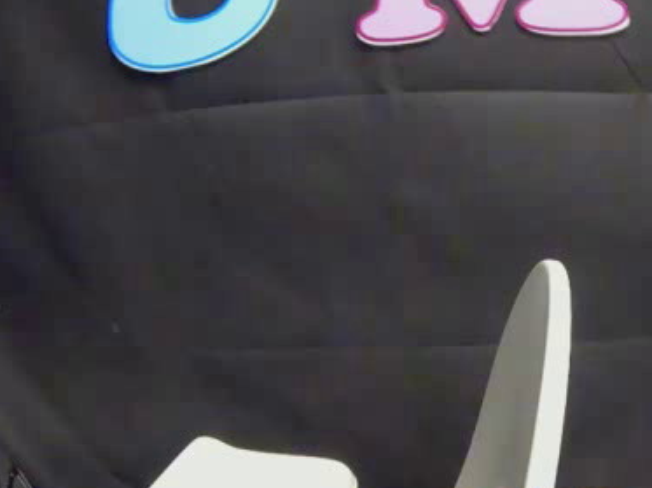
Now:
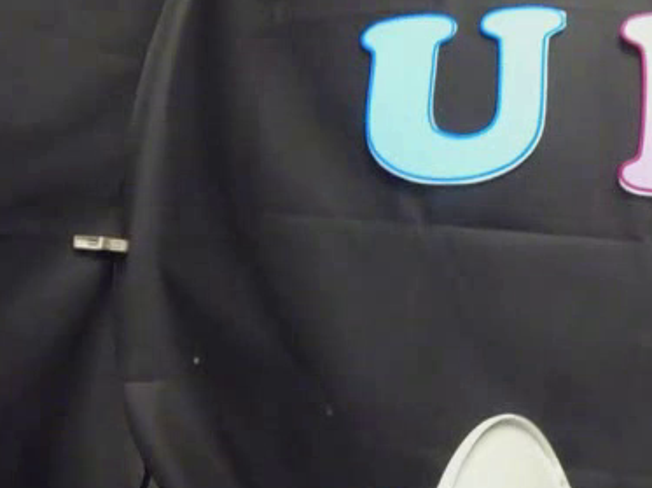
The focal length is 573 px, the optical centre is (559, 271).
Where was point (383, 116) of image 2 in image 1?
[124, 15]
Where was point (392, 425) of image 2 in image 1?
[175, 330]
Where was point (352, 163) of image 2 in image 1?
[99, 68]
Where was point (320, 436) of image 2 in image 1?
[117, 357]
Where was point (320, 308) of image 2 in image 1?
[89, 222]
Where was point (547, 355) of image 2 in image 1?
[305, 230]
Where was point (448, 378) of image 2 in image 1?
[218, 270]
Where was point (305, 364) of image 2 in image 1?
[86, 284]
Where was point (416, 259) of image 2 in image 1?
[166, 151]
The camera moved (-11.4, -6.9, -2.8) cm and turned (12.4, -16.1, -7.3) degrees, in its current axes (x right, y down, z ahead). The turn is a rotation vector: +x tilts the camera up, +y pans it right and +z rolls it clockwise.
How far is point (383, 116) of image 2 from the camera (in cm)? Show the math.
Same point in image 1: (124, 15)
Lens distortion: too large to triangulate
Estimated depth ≈ 84.9 cm
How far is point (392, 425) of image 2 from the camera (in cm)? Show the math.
Same point in image 1: (175, 330)
Lens distortion: too large to triangulate
Estimated depth ≈ 85.2 cm
